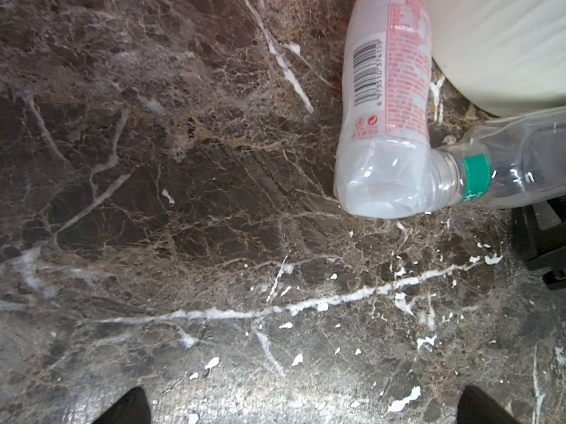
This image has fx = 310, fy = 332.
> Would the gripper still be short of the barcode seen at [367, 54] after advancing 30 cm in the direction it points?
no
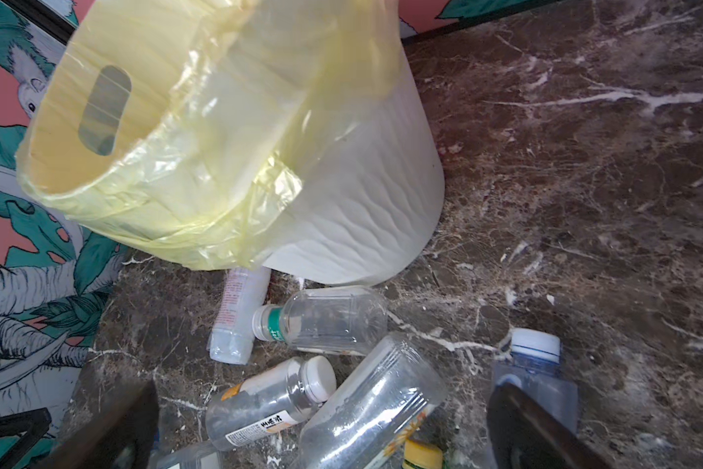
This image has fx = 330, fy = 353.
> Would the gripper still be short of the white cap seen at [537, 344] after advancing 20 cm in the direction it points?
no
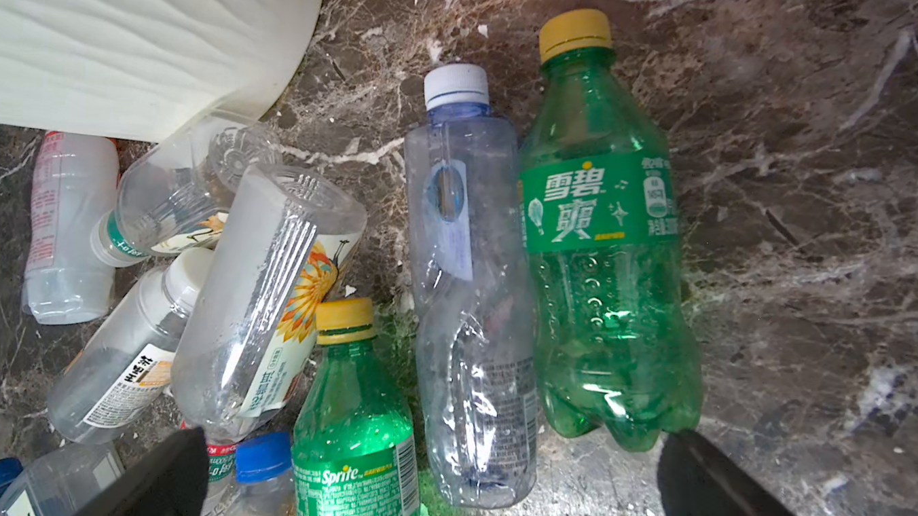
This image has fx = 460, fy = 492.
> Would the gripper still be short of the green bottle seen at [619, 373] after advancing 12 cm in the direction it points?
no
